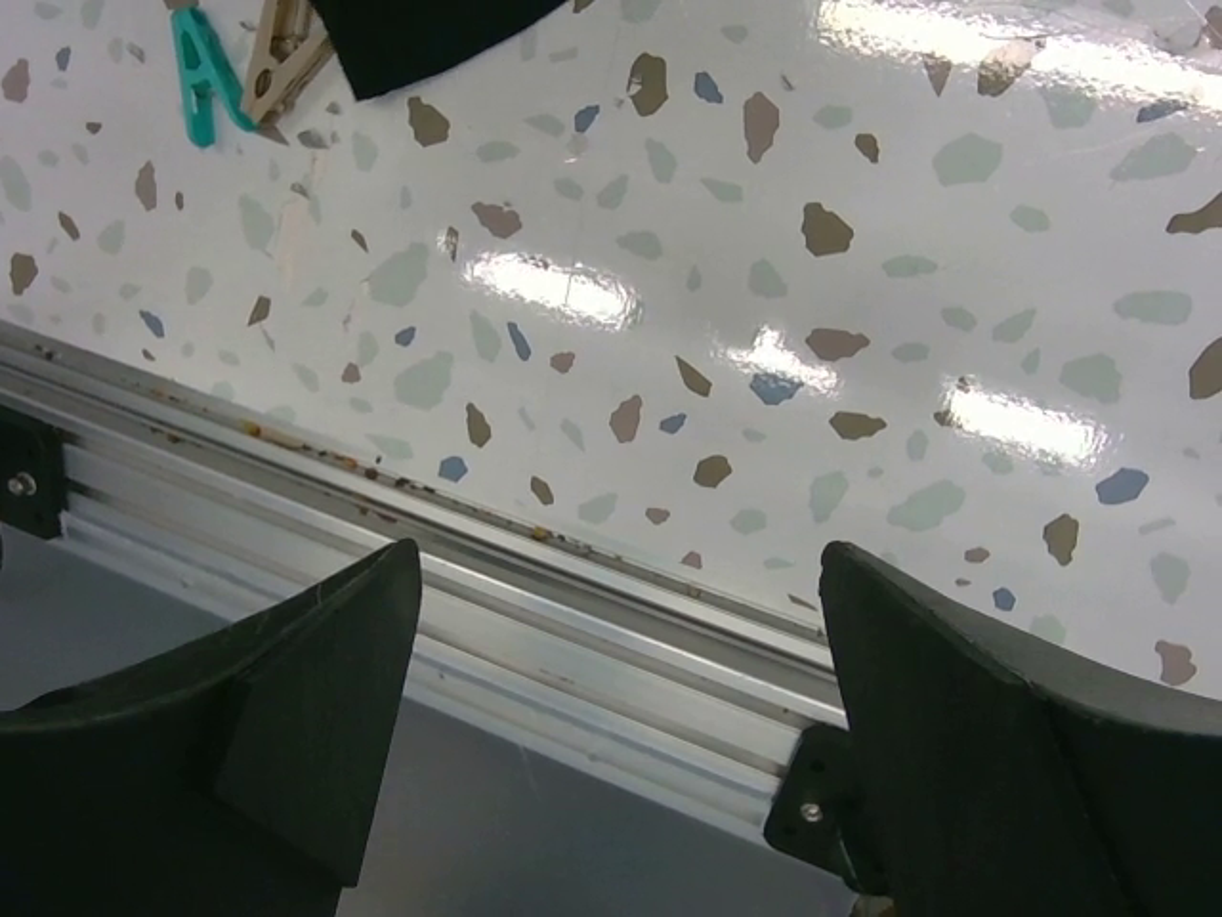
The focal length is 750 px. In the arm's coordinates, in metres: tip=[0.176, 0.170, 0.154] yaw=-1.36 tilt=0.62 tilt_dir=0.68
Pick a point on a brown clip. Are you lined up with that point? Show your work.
Brown clip: at (291, 46)
Spot straight below the gripper: (745, 395)
Error right in the image ≈ -0.175 m
Error up in the image ≈ 0.127 m
Image right, in the arm's axes = (cos(yaw), sin(yaw)) = (cos(-1.36), sin(-1.36)) = (0.209, -0.978)
Image up, in the arm's axes = (-sin(yaw), cos(yaw)) = (0.978, 0.209)
Move = error right × image right + error up × image up = -0.175 × (0.209, -0.978) + 0.127 × (0.978, 0.209) = (0.088, 0.198) m
New position = tip + move = (0.176, 0.170) + (0.088, 0.198) = (0.264, 0.368) m
Length of the move = √(0.088² + 0.198²) = 0.217 m
Lined up (within 0.02 m)? 0.217 ≥ 0.02, so no
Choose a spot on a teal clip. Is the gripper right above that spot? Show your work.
Teal clip: at (205, 71)
Spot straight below the gripper: (745, 395)
Error right in the image ≈ -0.215 m
Error up in the image ≈ 0.120 m
Image right, in the arm's axes = (cos(yaw), sin(yaw)) = (cos(-1.36), sin(-1.36)) = (0.209, -0.978)
Image up, in the arm's axes = (-sin(yaw), cos(yaw)) = (0.978, 0.209)
Move = error right × image right + error up × image up = -0.215 × (0.209, -0.978) + 0.120 × (0.978, 0.209) = (0.072, 0.235) m
New position = tip + move = (0.176, 0.170) + (0.072, 0.235) = (0.248, 0.405) m
Length of the move = √(0.072² + 0.235²) = 0.246 m
Lined up (within 0.02 m)? 0.246 ≥ 0.02, so no
